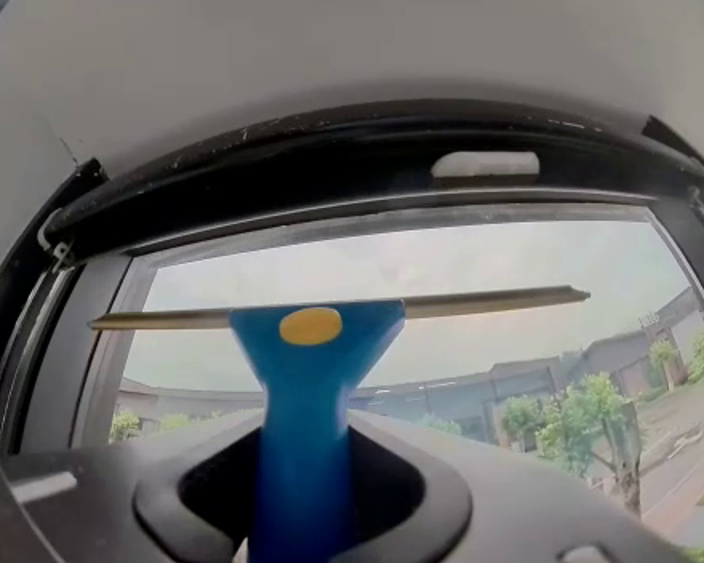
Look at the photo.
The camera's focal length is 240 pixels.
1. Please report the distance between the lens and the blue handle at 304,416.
Approx. 7.9 cm.
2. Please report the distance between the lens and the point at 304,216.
Approx. 23.1 cm.
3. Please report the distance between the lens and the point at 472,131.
Approx. 13.4 cm.
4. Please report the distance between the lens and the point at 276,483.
Approx. 6.3 cm.
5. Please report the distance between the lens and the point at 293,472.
Approx. 6.5 cm.
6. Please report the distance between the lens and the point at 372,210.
Approx. 23.5 cm.
